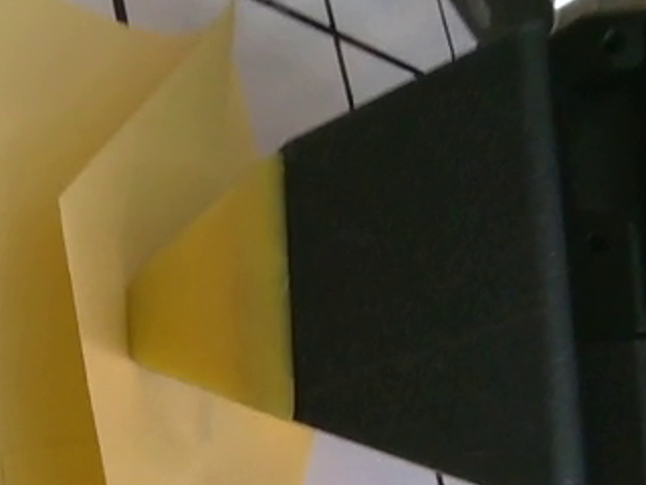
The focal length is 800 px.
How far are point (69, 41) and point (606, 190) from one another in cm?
11.6

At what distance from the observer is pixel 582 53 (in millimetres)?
110

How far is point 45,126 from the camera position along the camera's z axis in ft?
0.521

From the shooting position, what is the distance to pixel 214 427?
17.0 centimetres

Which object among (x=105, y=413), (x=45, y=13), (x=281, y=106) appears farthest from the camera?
(x=281, y=106)

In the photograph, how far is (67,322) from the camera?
0.482ft

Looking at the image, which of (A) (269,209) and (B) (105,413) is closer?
(A) (269,209)

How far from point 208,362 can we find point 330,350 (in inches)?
0.79

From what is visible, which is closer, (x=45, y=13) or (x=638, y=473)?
(x=638, y=473)

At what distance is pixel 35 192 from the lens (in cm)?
15.1

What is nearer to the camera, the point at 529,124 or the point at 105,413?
the point at 529,124

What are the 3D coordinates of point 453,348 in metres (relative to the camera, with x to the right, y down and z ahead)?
(0.016, 0.013, 0.098)

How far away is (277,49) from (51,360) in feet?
0.438

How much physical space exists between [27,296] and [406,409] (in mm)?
79

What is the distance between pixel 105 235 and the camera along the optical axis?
0.157 m

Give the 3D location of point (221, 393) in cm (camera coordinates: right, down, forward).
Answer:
(-1.4, 2.1, 10.8)

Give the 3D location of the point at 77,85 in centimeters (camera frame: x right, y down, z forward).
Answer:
(-5.2, -3.3, 17.0)

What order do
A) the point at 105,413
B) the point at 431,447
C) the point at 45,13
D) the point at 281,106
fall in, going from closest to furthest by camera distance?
the point at 431,447 → the point at 105,413 → the point at 45,13 → the point at 281,106

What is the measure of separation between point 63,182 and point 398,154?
0.266 ft

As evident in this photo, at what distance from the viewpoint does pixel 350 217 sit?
0.338ft

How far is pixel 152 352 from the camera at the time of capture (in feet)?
0.420

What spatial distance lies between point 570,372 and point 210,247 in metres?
0.050

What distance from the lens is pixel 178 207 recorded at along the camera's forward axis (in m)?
0.182
